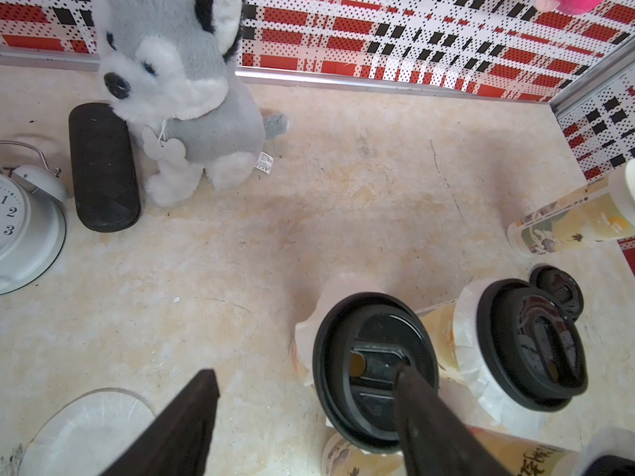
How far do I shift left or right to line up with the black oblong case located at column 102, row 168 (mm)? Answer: 232 to the left
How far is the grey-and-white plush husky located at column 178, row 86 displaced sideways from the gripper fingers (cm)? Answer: 10.3 to the left
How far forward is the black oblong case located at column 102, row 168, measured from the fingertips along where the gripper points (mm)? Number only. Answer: 252
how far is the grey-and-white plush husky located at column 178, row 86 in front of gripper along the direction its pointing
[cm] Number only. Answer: 19.0
